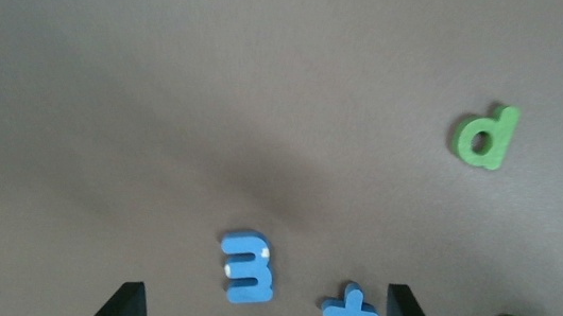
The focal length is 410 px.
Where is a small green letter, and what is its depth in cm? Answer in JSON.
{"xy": [497, 130], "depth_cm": 20.0}
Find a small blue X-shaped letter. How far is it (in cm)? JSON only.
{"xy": [351, 312], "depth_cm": 21.6}
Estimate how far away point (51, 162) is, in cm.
21.0
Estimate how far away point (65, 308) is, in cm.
22.5
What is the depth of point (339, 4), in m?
0.195
